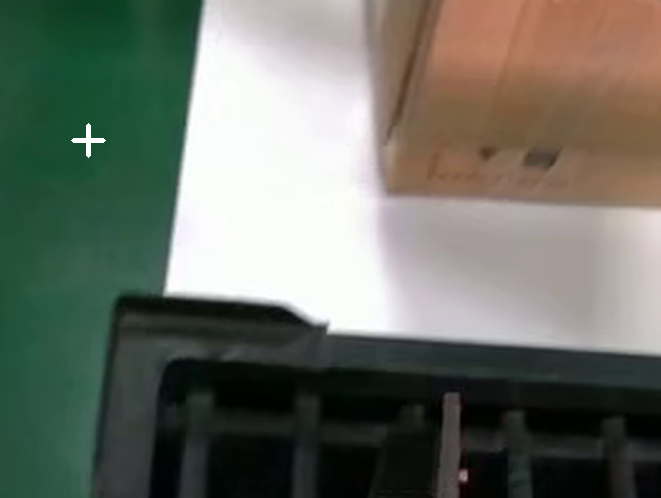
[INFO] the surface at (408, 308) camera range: 55.0 cm
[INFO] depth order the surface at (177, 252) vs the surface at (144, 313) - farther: the surface at (177, 252)
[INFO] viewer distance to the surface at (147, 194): 146.8 cm
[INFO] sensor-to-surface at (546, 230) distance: 59.4 cm
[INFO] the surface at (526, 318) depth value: 55.4 cm
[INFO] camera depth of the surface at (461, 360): 36.2 cm
